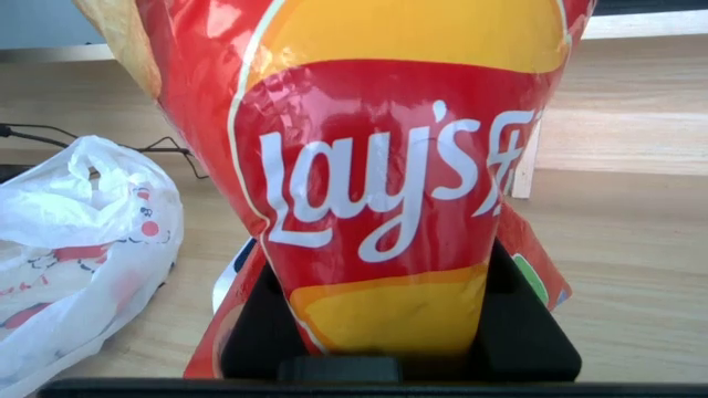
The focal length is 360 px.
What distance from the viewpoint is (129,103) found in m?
0.547

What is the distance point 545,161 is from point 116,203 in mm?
472

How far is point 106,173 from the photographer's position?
31.3 cm

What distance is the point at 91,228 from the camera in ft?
1.006

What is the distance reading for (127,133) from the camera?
0.577 metres

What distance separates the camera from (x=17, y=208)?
12.29 inches

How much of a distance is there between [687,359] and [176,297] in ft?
0.933

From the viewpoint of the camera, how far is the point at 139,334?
0.699ft

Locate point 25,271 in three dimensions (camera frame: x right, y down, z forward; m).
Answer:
(-0.248, 0.055, 0.275)

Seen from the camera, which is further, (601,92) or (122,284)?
(601,92)

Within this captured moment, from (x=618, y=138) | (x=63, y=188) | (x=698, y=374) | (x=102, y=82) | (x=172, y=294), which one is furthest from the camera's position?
(x=102, y=82)

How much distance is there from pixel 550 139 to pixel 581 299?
292 millimetres

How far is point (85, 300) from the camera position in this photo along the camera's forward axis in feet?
0.561

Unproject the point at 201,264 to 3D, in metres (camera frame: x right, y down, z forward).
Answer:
(-0.111, 0.049, 0.271)

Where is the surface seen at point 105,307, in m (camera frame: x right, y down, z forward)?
(-0.125, 0.055, 0.183)

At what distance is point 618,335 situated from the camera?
184 mm

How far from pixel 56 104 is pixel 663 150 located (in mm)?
872

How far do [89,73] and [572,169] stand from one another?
2.260 ft

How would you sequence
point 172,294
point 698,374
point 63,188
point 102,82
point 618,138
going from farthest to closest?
point 102,82, point 618,138, point 63,188, point 172,294, point 698,374

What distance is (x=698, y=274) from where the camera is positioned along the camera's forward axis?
0.720 ft

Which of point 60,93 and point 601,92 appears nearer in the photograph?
point 601,92

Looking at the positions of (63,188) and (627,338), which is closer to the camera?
(627,338)
